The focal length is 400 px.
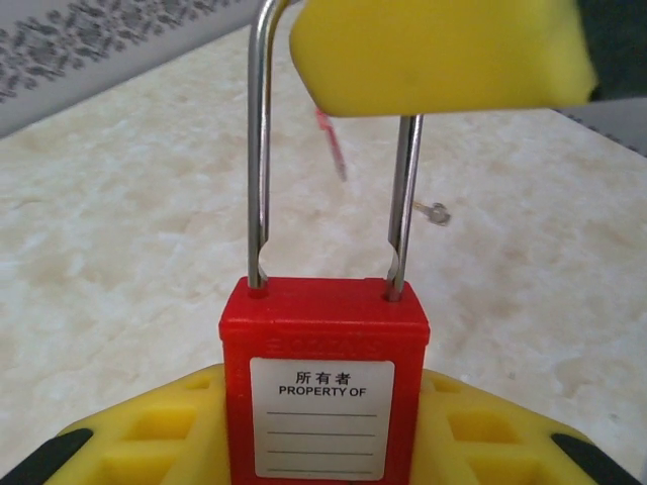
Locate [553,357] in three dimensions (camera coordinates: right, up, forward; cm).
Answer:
(21.7, -10.2, 36.1)

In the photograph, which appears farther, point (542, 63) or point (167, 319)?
point (167, 319)

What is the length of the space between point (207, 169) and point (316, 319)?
1.392 ft

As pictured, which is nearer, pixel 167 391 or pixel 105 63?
pixel 167 391

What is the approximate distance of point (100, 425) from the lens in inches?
2.60

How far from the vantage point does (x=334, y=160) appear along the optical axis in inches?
18.97

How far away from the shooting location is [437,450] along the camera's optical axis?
61 millimetres

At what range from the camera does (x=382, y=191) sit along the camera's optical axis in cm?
46.0

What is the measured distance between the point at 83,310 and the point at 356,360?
364mm

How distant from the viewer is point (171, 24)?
55.3cm

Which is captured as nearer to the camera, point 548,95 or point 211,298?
point 548,95

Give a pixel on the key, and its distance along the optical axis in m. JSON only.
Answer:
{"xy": [437, 212], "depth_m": 0.446}

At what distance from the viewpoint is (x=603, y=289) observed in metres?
0.403

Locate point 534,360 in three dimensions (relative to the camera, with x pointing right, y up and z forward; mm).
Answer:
(198, -104, 358)

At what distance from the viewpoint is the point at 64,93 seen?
50.0cm

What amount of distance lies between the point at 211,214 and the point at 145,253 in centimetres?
7.8

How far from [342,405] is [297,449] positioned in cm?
1.4

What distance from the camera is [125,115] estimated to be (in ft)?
1.657

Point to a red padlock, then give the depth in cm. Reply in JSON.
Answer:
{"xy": [324, 394], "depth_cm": 7.5}
